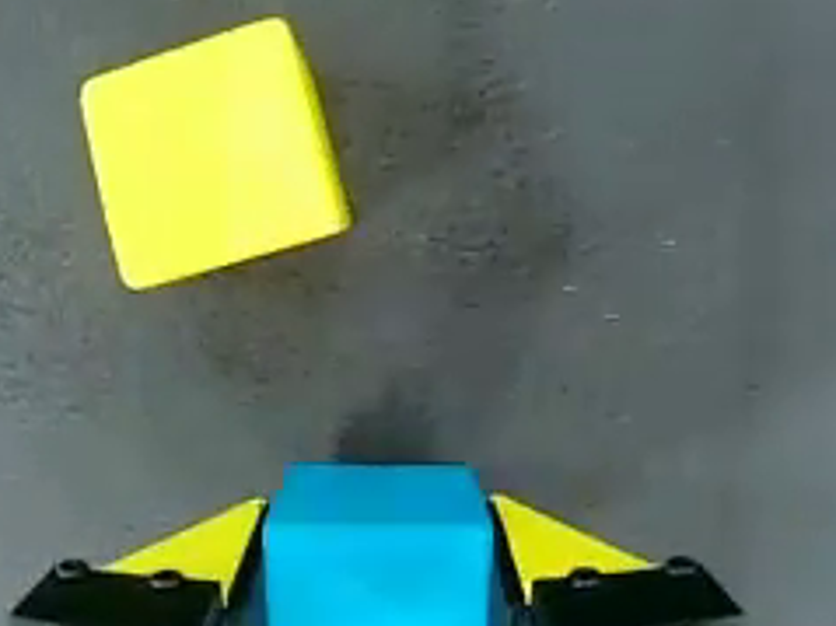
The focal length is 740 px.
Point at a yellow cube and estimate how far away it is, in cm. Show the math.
Pixel: (208, 134)
Edge pixels: (178, 48), (240, 260)
Span in pixels = sqrt((240 - 178)**2 + (260 - 48)**2) = 221 px
Actual span ~ 2.9 cm
Depth = focal length * actual span / span in pixels = 740 * 2.9 / 221 = 9.7 cm
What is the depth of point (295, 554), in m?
0.090
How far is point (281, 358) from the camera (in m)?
0.123
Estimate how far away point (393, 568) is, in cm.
9.0
